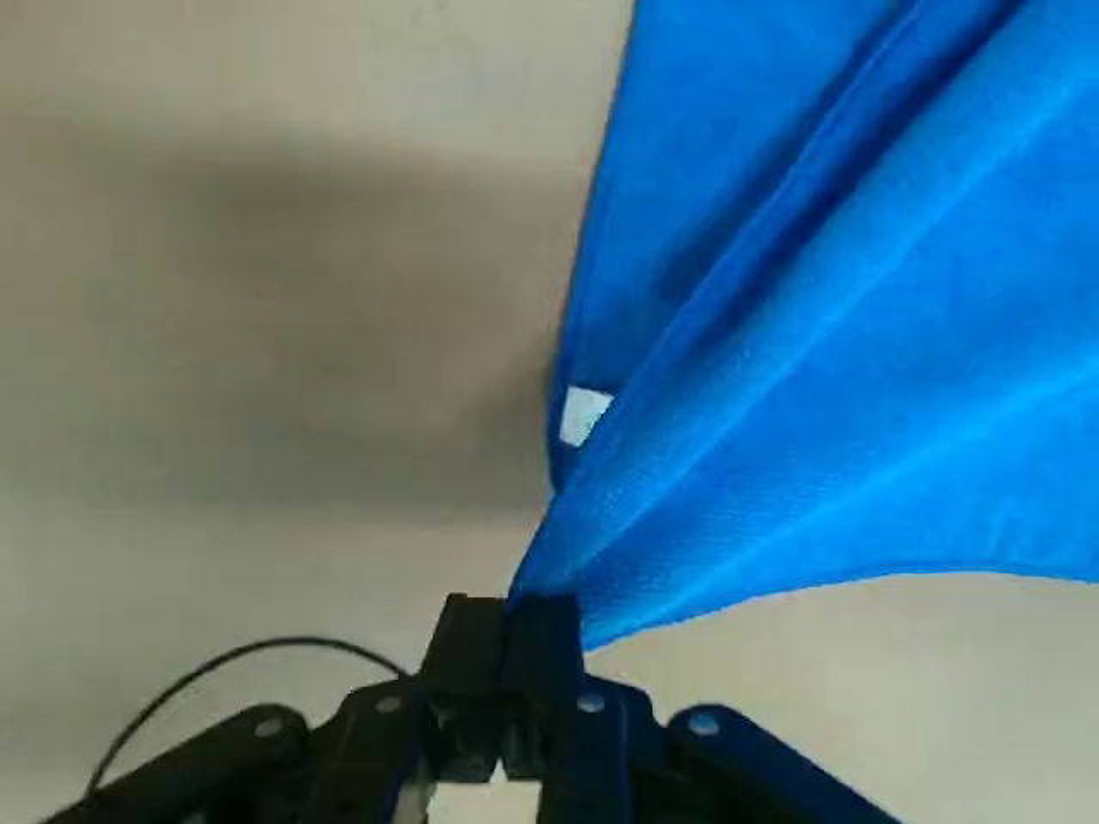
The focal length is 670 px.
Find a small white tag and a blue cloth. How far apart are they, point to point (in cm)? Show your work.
Small white tag: at (586, 404), depth ≈ 23.4 cm
Blue cloth: at (842, 445), depth ≈ 23.0 cm
Offset across the image ≈ 9.0 cm
Depth offset = 23.4 - 23.0 = 0.4 cm
Total distance = √(offset across the image² + depth offset²) = √(9.0² + 0.4²) = 9.0 cm
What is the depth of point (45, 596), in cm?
25.0
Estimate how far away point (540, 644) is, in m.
0.123
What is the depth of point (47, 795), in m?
0.299
